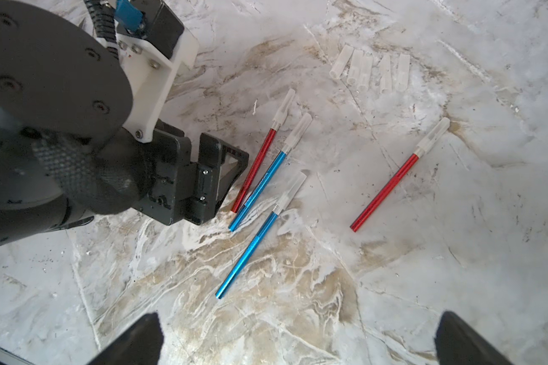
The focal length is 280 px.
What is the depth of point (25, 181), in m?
0.111
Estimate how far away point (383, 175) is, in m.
0.288
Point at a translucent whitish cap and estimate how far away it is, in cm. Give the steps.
Pixel: (304, 122)
Edge pixels: (283, 151), (310, 115)
Apparent size = √((310 - 283)² + (151 - 115)²) = 45 px
Real size ≈ 4.7 cm
Distance from the camera = focal length · real size / apparent size = 280 · 4.7 / 45 = 29.2 cm
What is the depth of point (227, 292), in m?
0.281
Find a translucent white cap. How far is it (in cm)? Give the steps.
Pixel: (424, 145)
Edge pixels: (416, 155), (449, 119)
Apparent size = √((449 - 416)² + (155 - 119)²) = 49 px
Real size ≈ 4.9 cm
Distance from the camera = focal length · real size / apparent size = 280 · 4.9 / 49 = 28.0 cm
